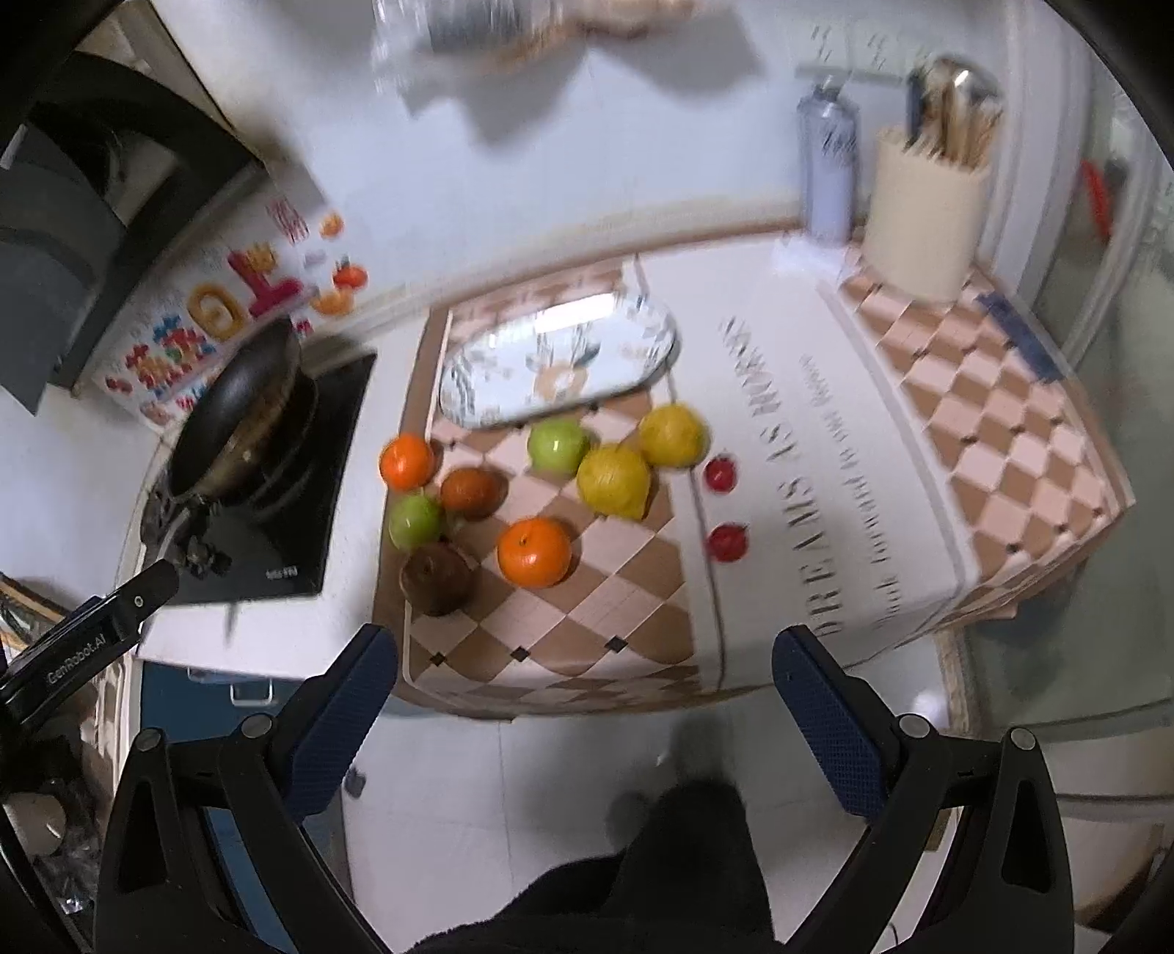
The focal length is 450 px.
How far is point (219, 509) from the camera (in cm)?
60.2
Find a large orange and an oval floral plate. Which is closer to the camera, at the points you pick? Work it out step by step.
Large orange: at (532, 548), depth ~ 36.4 cm
Oval floral plate: at (588, 349), depth ~ 50.5 cm
Compare the depths: 36.4 < 50.5
Closer: large orange
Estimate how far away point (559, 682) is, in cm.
36.3
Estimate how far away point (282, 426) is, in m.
0.482
